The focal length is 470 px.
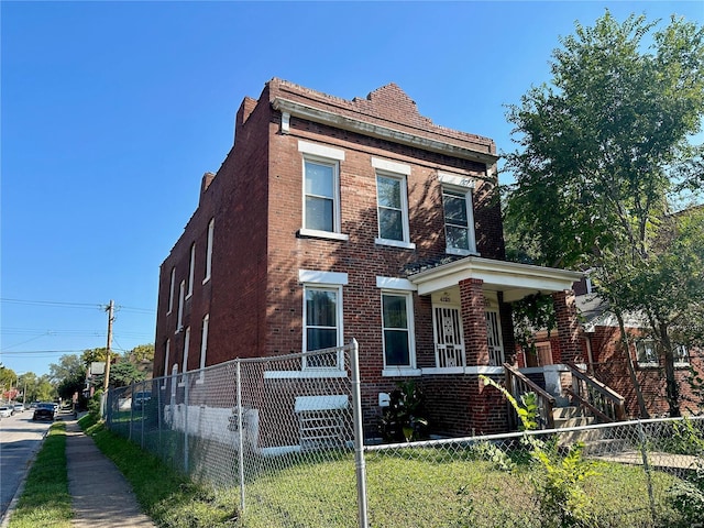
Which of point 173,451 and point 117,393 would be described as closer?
point 173,451

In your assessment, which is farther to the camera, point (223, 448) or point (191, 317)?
point (191, 317)

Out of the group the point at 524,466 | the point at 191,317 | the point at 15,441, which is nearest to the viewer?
the point at 524,466

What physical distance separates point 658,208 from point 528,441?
36.2 ft

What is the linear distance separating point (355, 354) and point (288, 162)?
28.3 feet

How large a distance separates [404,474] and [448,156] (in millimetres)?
9864

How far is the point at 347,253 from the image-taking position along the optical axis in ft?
37.6

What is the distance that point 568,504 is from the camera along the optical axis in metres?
4.16

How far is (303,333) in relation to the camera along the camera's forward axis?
10500 mm

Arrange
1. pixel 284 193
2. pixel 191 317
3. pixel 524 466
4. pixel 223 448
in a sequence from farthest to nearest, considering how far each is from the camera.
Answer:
pixel 191 317
pixel 284 193
pixel 223 448
pixel 524 466

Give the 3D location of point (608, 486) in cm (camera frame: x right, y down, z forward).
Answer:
(306, 265, 562)

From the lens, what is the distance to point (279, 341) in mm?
10195

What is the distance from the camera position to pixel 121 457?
12492 millimetres

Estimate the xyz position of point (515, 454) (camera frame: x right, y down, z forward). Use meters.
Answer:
(2.76, 3.22, 7.96)

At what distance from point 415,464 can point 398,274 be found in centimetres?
569

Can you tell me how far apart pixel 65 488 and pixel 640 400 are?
1281 centimetres

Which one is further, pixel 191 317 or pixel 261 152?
pixel 191 317

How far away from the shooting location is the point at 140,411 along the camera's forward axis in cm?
1526

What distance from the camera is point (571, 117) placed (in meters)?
12.1

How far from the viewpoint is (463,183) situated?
13898mm

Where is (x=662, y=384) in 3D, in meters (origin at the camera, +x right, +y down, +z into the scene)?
(10.24, 3.97, 15.53)

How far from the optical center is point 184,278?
2027 cm

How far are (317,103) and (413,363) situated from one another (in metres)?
7.05
